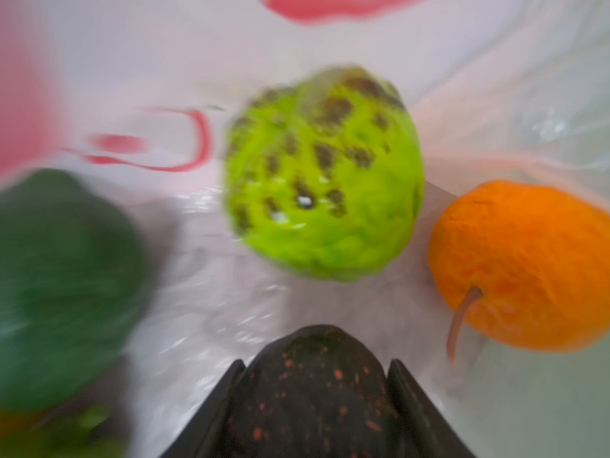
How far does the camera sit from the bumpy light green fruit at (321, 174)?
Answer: Approximately 2.7 inches.
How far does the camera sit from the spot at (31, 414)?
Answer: Approximately 4.2 inches.
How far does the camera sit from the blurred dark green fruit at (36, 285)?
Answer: Approximately 3.6 inches.
